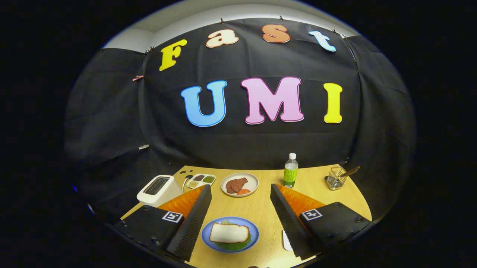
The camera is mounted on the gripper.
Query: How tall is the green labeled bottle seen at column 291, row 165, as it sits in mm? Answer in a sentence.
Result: It's 210 mm tall.
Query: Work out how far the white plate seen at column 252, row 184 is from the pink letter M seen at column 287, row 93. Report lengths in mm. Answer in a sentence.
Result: My estimate is 609 mm.
